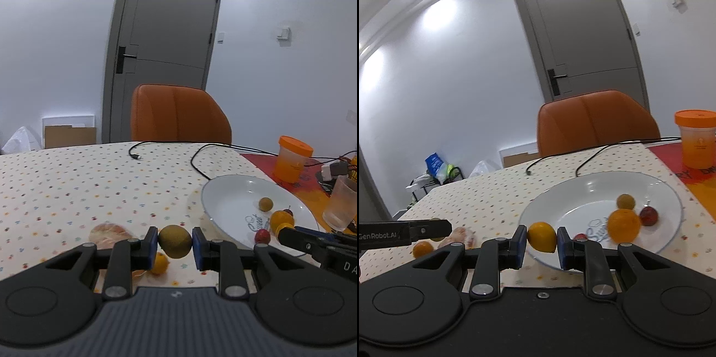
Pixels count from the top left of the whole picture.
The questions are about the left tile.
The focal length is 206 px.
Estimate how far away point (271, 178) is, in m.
0.503
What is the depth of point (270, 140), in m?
1.090
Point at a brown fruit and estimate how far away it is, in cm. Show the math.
Position in the image: (174, 242)
Opposite edges: (163, 250), (188, 231)
Size in pixels = √((188 - 163)² + (250 - 231)²) = 31 px
Physical size ≈ 2.2 cm
Distance from the camera = focal length · physical size / size in pixels = 206 · 2.2 / 31 = 14.6 cm
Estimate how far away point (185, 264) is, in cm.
23.6
